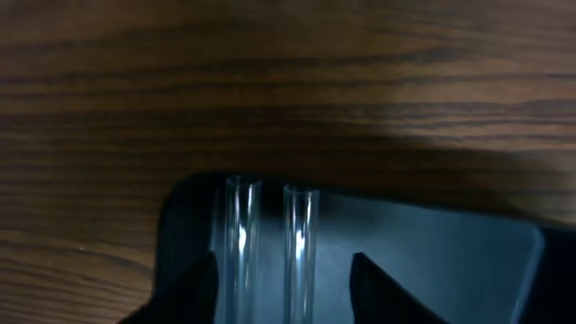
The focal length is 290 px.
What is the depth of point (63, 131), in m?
0.143
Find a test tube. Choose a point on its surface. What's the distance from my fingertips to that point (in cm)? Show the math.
Where the fingertips would meet: at (282, 270), depth ≈ 9.7 cm
Test tube: at (301, 198), depth ≈ 14.5 cm
Ahead = object depth - fingertip depth = 14.5 - 9.7 = 4.8 cm
Right of the fingertips ≈ 0.9 cm
Down from the fingertips ≈ -1.8 cm
Distance = sqrt(ahead^2 + right^2 + down^2) = sqrt(4.8^2 + 0.9^2 + (-1.8)^2) = 5.2 cm
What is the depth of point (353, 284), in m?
0.153
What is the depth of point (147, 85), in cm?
13.8
